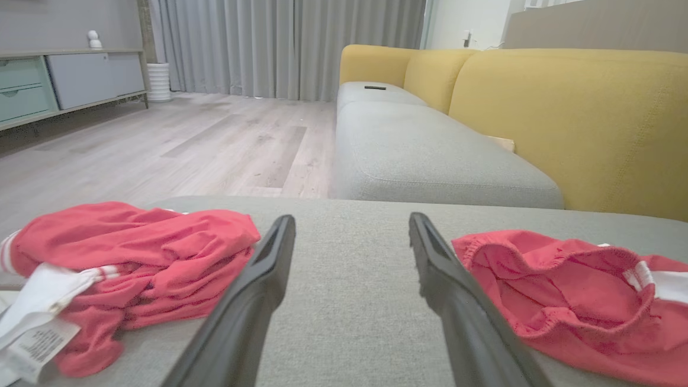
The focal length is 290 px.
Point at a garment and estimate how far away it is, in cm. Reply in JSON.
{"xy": [575, 303], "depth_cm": 24.8}
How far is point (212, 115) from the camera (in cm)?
260.0
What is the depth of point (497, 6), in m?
1.775
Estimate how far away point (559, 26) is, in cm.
126.5
